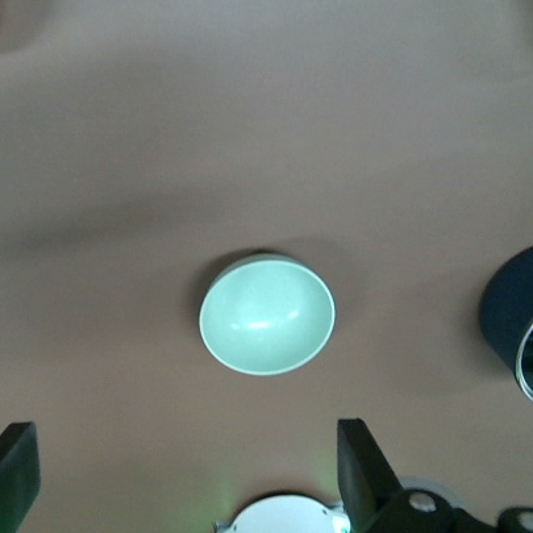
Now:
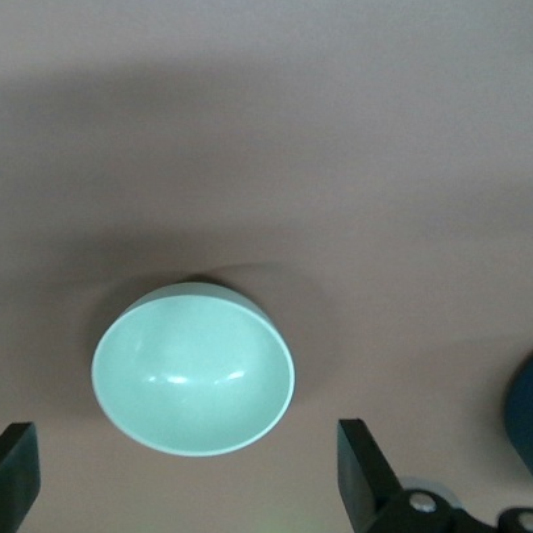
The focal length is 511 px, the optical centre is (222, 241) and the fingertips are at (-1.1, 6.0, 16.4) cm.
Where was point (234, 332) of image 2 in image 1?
[290, 285]
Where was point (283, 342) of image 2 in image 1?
[325, 286]
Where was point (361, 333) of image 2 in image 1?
[375, 276]
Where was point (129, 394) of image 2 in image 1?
[223, 336]
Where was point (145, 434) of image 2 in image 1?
[235, 363]
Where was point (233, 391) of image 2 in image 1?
[292, 326]
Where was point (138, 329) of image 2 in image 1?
[225, 291]
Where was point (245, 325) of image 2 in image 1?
[296, 279]
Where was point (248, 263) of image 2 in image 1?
[291, 237]
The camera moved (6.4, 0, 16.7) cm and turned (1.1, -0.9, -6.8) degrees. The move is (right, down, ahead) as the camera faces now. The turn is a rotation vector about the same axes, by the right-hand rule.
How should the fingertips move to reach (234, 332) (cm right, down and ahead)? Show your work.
In image 1: (290, 285)
Lens distortion: small
With the camera's turn undone = (290, 285) rotated by (-1.1, 0.9, 6.8) degrees = (292, 303)
Parallax in x = 292 - 234 = 58 px
Pixels from centre = 292 - 222 = 70 px
Depth = (focal length * move right - pixels from centre * move ahead) / parallax = (511 * 6.4 - 70 * 16.7) / 58 = (3270.4 - 1169) / 58 = 2101.4 / 58 = 36.2 cm
Right of the camera = (x - centre x) * depth / focal length = (234 - 222) * 36.2 / 511 = 0.9 cm
Down from the camera = (y - centre y) * depth / focal length = (332 - 241) * 36.2 / 511 = 6.4 cm
From the fingertips = (right, down, depth) - fingertips = (0.9, 6.4, 36.2) - (-1.1, 6.0, 16.4) = (2.0, 0.4, 19.8) cm
Would closing now pinch that exact spot? no
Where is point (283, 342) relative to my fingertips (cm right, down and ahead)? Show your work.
In image 1: (325, 286)
Lens distortion: small
With the camera's turn undone = (325, 286) rotated by (-1.1, 0.9, 6.8) degrees = (327, 308)
Parallax in x = 327 - 283 = 44 px
Pixels from centre = 327 - 222 = 105 px
Depth = (focal length * move right - pixels from centre * move ahead) / parallax = (511 * 6.4 - 105 * 16.7) / 44 = (3270.4 - 1753.5) / 44 = 1516.9 / 44 = 34.5 cm
Right of the camera = (x - centre x) * depth / focal length = (283 - 222) * 34.5 / 511 = 4.1 cm
Down from the camera = (y - centre y) * depth / focal length = (342 - 241) * 34.5 / 511 = 6.8 cm
From the fingertips = (right, down, depth) - fingertips = (4.1, 6.8, 34.5) - (-1.1, 6.0, 16.4) = (5.2, 0.8, 18.1) cm
Would closing now pinch that exact spot? no
